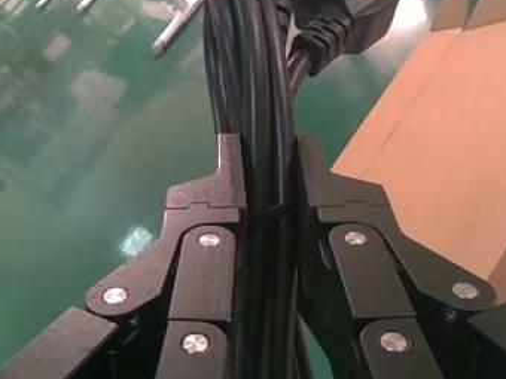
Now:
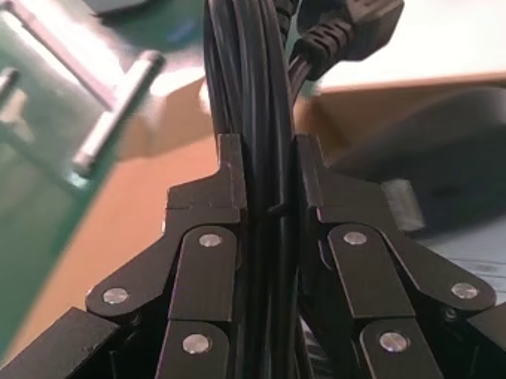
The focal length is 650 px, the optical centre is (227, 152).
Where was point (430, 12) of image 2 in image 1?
out of view
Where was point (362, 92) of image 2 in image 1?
out of view
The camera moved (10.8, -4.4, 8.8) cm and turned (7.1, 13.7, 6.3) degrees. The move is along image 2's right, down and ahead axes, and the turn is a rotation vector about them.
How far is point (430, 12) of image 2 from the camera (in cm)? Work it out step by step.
In image 1: out of view, so can't triangulate
Depth ≈ 40.4 cm
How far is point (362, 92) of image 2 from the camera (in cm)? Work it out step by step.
In image 1: out of view, so can't triangulate
Depth ≈ 33.5 cm
